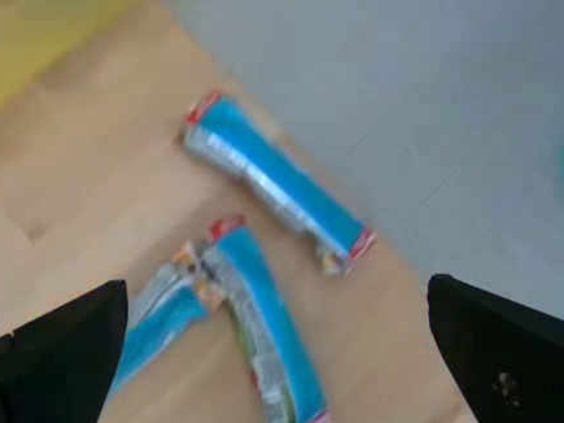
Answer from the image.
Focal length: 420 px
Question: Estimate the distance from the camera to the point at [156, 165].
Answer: Close to 24.6 cm.

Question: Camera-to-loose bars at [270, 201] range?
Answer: It's 23.4 cm away.

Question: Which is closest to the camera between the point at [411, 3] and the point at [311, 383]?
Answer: Should be the point at [311, 383].

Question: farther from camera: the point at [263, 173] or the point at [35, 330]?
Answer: The point at [263, 173], by depth.

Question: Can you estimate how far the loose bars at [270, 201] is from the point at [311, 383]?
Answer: It's about 10.1 cm.

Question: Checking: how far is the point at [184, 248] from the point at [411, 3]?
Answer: About 22.3 cm.

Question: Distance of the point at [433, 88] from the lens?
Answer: About 28.8 cm from the camera.

